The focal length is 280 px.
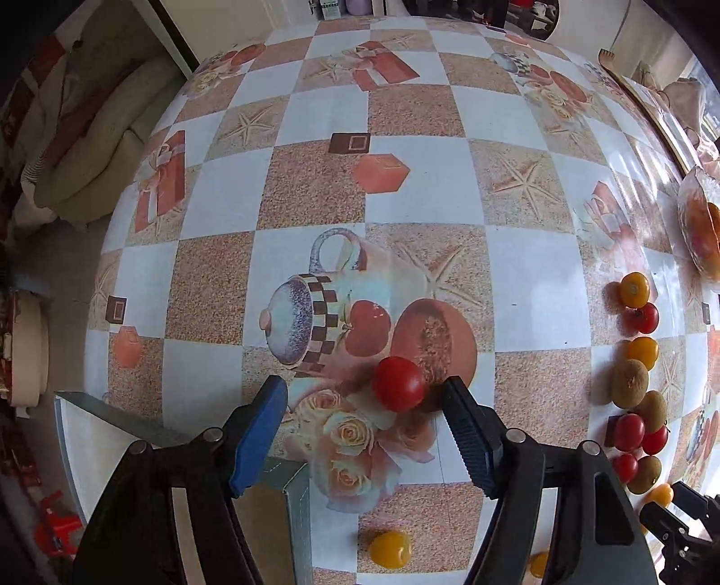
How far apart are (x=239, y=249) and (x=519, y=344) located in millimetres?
159

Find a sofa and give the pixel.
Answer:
(90, 148)

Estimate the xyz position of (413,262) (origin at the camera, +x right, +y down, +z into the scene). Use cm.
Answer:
(2.5, -2.2, 13.4)

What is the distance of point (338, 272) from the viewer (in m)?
0.137

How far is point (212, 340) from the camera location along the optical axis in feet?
0.453

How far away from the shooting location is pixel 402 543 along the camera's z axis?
0.095 metres

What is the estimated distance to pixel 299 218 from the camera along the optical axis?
0.481ft

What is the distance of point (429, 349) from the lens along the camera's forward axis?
0.125 metres

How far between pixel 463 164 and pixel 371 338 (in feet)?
0.378

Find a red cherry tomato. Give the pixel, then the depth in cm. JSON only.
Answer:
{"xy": [400, 383], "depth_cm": 10.7}

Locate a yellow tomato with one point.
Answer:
(390,549)

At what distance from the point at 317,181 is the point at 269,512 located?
170 mm

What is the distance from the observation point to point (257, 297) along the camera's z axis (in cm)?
14.0

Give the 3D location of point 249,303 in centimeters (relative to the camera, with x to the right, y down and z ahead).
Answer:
(-6.1, -0.2, 14.0)

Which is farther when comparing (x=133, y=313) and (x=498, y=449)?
(x=133, y=313)

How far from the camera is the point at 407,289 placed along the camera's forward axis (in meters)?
0.132

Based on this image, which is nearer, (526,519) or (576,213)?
(526,519)

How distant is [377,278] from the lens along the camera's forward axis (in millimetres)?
134

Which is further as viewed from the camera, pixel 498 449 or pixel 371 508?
pixel 371 508

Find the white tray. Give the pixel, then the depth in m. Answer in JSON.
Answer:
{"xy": [294, 485], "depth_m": 0.095}

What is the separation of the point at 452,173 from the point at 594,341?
127 mm
